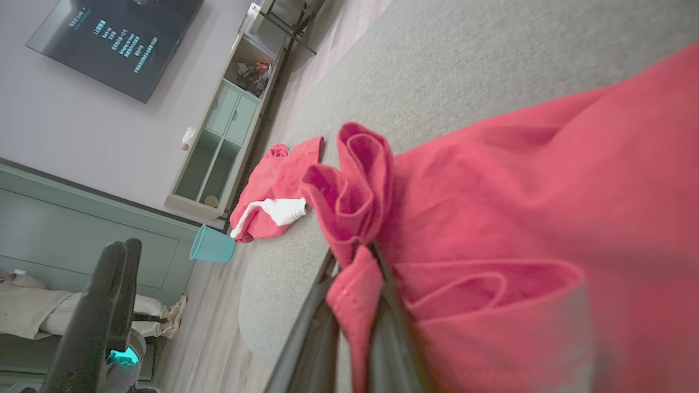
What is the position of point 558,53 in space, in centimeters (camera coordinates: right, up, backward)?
(10.5, 7.2, -13.2)

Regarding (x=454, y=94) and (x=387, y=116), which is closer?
(x=454, y=94)

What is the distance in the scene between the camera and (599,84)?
11.3 centimetres

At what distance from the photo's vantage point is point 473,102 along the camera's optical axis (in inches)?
6.42

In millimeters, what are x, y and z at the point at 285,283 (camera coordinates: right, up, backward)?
(-69, -94, -294)

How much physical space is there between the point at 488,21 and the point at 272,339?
1.090 feet

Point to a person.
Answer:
(32, 311)

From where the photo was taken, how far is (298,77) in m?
2.06

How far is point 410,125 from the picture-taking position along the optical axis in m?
0.20

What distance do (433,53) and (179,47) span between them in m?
2.93

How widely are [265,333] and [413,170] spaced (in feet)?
0.85

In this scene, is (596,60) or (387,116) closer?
(596,60)

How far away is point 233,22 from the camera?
262.1cm

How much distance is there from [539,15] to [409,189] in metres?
0.12

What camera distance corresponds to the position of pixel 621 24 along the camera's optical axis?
0.11 meters

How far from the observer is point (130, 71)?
78.99 inches

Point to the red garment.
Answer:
(519,191)

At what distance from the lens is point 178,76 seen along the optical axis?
2.36 meters

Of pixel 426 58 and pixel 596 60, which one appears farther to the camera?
pixel 426 58

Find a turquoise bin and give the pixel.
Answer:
(212, 244)
